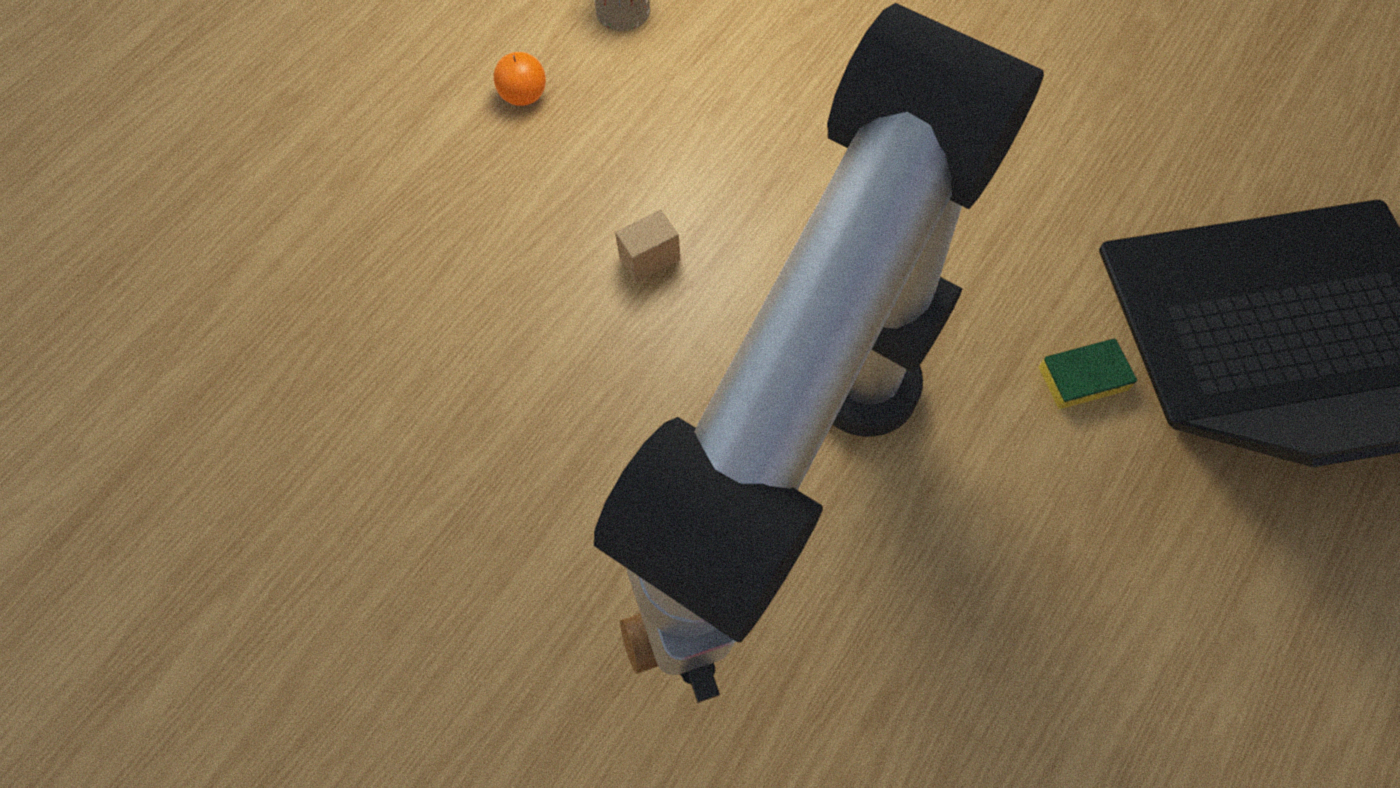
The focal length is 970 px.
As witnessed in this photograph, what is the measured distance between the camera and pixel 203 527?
1.023 metres

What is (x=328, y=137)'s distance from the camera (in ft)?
4.059

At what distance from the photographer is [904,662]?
3.124ft

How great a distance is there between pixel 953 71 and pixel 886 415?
0.523 metres

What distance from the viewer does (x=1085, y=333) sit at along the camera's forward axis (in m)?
1.100

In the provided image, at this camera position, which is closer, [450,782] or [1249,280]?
[450,782]

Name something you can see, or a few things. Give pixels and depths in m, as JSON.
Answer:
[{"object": "sponge", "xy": [1087, 373], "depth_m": 1.051}]

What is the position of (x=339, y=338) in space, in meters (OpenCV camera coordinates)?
(-0.416, -0.064, 1.115)

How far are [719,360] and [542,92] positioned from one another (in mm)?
437

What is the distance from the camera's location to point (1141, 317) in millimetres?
1094

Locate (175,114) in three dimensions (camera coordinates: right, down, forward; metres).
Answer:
(-0.683, -0.364, 1.258)

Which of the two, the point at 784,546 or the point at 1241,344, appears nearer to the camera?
the point at 784,546

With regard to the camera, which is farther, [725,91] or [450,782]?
[725,91]

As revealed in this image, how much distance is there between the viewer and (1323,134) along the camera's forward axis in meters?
1.210

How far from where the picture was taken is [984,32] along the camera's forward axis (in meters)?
1.290

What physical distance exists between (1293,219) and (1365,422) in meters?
0.335

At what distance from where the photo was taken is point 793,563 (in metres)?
0.570

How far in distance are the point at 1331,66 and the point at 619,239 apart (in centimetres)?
95.8
